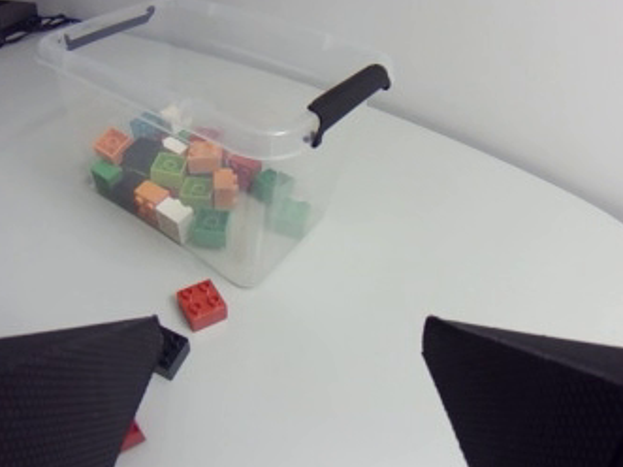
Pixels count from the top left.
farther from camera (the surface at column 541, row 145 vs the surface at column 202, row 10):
the surface at column 541, row 145
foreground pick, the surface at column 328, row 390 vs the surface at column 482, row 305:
the surface at column 328, row 390
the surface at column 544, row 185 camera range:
57.0 centimeters
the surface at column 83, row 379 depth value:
6.4 centimeters
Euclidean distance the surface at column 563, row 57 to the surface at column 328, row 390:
51.4 centimeters
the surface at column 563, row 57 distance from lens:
47.6 centimeters
